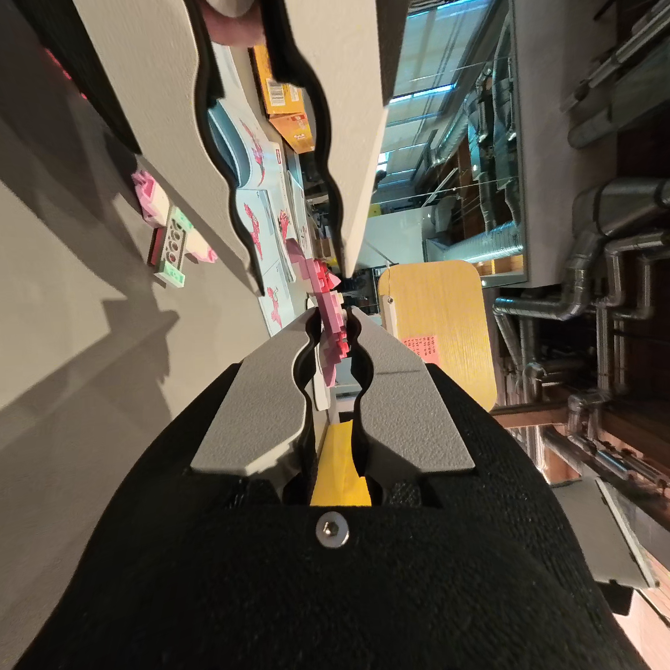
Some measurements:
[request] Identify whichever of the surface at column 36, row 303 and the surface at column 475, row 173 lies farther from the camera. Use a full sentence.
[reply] Of the surface at column 36, row 303 and the surface at column 475, row 173, the more distant from the viewpoint is the surface at column 475, row 173.
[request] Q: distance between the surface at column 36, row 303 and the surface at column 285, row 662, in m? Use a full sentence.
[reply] The Euclidean distance from the surface at column 36, row 303 to the surface at column 285, row 662 measures 0.132 metres.
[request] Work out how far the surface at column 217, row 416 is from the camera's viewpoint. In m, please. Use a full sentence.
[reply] From where the picture was taken, the surface at column 217, row 416 is about 0.077 metres away.
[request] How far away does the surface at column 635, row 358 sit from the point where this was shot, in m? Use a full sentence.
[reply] In camera coordinates, the surface at column 635, row 358 has a depth of 2.622 metres.
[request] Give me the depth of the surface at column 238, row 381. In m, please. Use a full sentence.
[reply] Seen from the camera, the surface at column 238, row 381 lies at a depth of 0.089 metres.
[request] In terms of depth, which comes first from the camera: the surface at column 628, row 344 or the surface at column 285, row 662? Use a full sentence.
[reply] Of the surface at column 628, row 344 and the surface at column 285, row 662, the lower depth value goes to the surface at column 285, row 662.
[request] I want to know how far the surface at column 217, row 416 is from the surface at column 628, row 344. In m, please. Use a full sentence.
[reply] The actual distance between the surface at column 217, row 416 and the surface at column 628, row 344 is close to 3.711 metres.
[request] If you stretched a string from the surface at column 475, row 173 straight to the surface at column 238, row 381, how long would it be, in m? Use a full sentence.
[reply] The Euclidean distance from the surface at column 475, row 173 to the surface at column 238, row 381 measures 5.259 metres.
